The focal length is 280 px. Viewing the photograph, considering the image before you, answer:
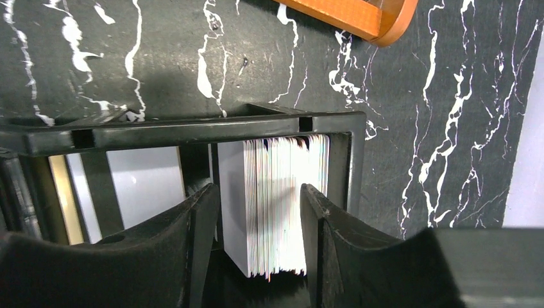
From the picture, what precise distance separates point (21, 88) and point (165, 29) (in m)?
0.084

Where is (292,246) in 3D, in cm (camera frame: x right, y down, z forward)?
(1.2, 5.4, 16.8)

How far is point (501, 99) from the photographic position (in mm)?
288

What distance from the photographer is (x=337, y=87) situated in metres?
0.218

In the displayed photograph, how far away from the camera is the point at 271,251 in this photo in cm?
16.3

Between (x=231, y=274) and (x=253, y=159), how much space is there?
0.270ft

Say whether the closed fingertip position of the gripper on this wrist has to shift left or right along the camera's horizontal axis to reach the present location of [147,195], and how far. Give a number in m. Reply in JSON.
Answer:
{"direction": "left", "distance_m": 0.064}

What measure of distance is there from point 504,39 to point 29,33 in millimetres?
379

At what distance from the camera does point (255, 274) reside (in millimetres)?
164

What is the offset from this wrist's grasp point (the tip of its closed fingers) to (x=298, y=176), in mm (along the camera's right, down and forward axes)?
(22, -7, 5)

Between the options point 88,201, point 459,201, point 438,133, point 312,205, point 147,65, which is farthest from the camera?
point 459,201

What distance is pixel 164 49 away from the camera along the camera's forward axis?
0.170 metres

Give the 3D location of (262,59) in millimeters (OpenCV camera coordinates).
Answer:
(-7, -67, 193)

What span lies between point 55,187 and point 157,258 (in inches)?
4.36

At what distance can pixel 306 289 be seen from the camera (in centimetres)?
17.0

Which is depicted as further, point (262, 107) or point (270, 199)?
point (262, 107)

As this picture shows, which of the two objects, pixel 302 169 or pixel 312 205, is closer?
pixel 312 205

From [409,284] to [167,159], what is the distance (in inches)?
5.65

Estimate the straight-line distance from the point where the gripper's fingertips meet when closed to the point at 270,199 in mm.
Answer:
10

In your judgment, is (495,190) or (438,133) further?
(495,190)

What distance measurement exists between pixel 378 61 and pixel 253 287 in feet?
0.633

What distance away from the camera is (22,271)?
0.035m

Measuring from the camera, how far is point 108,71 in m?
0.163

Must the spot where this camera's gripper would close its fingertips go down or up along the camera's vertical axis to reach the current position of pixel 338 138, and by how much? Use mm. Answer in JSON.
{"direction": "up", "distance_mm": 27}

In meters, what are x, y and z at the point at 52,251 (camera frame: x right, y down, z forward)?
(-0.032, 0.014, 0.040)

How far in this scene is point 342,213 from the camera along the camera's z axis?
3.84 inches

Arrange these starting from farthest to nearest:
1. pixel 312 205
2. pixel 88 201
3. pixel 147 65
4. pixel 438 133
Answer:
pixel 438 133 → pixel 147 65 → pixel 88 201 → pixel 312 205
